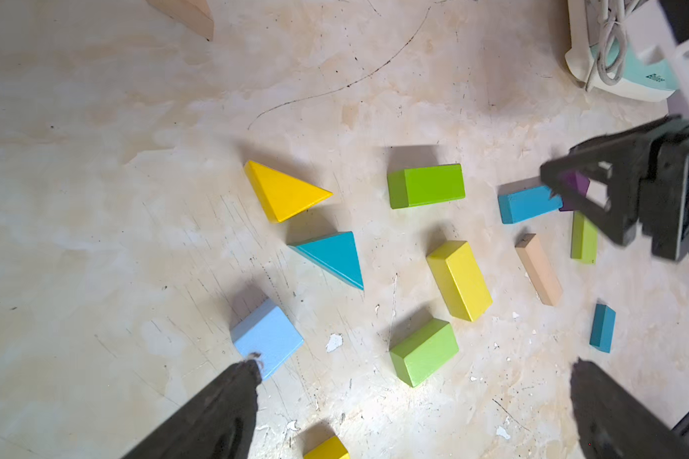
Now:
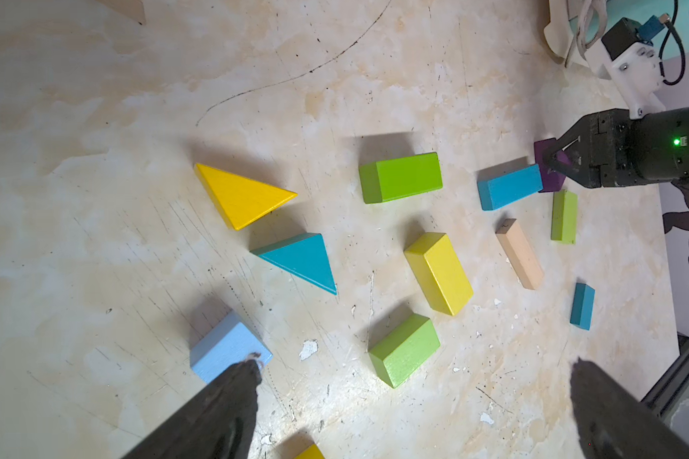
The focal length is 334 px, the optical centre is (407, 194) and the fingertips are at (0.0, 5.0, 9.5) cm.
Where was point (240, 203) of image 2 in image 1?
[282, 197]
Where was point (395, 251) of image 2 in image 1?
[417, 256]
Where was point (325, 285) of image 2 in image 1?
[354, 280]
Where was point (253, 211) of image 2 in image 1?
[293, 206]
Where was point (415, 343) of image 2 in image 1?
[434, 346]
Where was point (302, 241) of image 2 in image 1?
[335, 238]
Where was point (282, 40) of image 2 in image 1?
[325, 57]
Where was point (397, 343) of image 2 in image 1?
[417, 344]
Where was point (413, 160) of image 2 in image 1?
[438, 170]
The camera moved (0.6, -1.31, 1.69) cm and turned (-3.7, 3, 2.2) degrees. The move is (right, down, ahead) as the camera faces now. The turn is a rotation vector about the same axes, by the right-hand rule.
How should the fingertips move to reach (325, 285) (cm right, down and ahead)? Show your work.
In image 1: (354, 280)
Lens distortion: small
Without the rotation = (354, 280) rotated by (3.7, -3, -2.2) degrees = (340, 260)
Disparity in y = 260 - 285 = -25 px
Pixels from centre = 260 - 194 = 66 px
Depth = (focal length · move down - pixels from centre · move ahead) / disparity = (334 · (-1.31) - 66 · 1.69) / (-25) = (-437.54 - 111.54) / (-25) = -549.08 / (-25) = 22.0 cm
Right of the camera ≈ -5.4 cm
Down from the camera ≈ 5.6 cm
Offset = (right, down, depth) - fingertips = (-5.4, 5.6, 22.0) - (0.0, 5.0, 9.5) = (-5.4, 0.6, 12.5) cm
Between the fingers? no
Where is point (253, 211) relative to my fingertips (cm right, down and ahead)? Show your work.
In image 1: (293, 206)
Lens distortion: small
Without the rotation = (293, 206) rotated by (3.7, -3, -2.2) degrees = (273, 189)
Disparity in y = 189 - 211 = -22 px
Pixels from centre = 189 - 194 = -5 px
Depth = (focal length · move down - pixels from centre · move ahead) / disparity = (334 · (-1.31) - (-5) · 1.69) / (-22) = (-437.54 - (-8.45)) / (-22) = -429.09 / (-22) = 19.5 cm
Right of the camera = (x - centre x) · depth / focal length = (253 - 407) · 19.5 / 334 = -9.0 cm
Down from the camera = (y - centre y) · depth / focal length = (211 - 194) · 19.5 / 334 = 1.0 cm
Offset = (right, down, depth) - fingertips = (-9.0, 1.0, 19.5) - (0.0, 5.0, 9.5) = (-9.0, -4.0, 10.0) cm
Between the fingers? no
